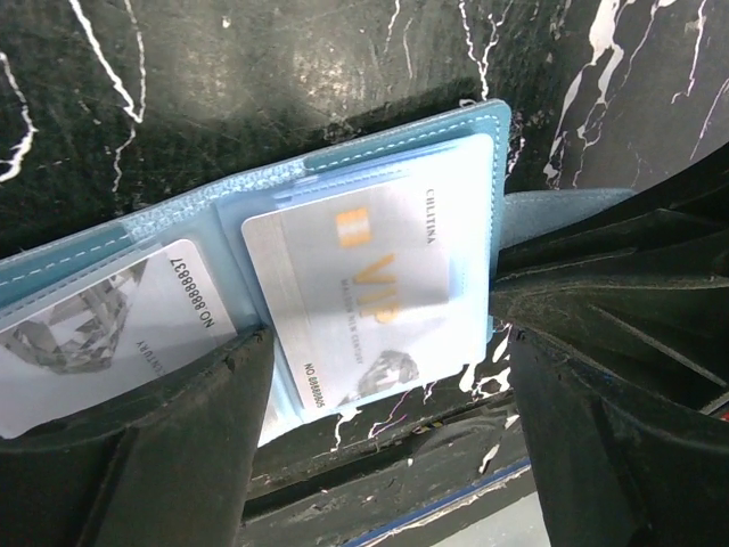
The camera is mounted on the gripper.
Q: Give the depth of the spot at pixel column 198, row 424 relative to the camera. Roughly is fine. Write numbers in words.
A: Ninety-eight millimetres
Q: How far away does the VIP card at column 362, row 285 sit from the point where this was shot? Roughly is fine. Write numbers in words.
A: One hundred forty-three millimetres
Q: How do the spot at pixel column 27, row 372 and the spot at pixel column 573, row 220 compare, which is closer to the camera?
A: The spot at pixel column 27, row 372
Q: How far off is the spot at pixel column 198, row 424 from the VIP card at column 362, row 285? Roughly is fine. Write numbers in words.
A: Sixty-one millimetres
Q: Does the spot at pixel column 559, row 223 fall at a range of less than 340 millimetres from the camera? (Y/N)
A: Y
